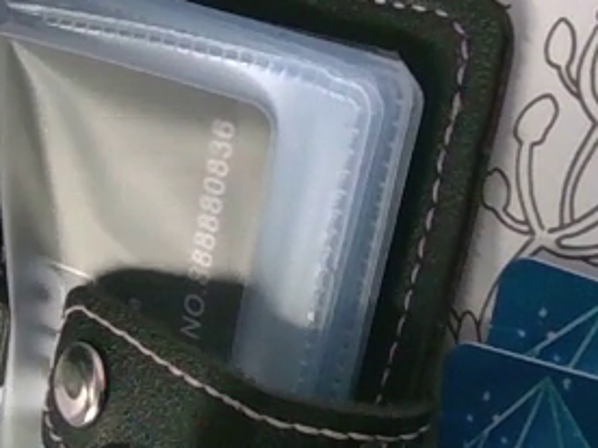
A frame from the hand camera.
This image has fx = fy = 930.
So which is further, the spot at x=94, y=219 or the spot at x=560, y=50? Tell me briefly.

It's the spot at x=94, y=219.

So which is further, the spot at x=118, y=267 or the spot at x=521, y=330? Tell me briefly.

It's the spot at x=118, y=267.

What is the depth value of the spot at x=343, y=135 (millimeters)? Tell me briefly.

About 96mm.

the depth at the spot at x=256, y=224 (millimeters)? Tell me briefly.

Roughly 103mm.

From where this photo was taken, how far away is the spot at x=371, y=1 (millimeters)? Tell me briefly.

100mm, roughly.

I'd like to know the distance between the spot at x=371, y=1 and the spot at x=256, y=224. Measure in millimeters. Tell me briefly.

My estimate is 27mm.

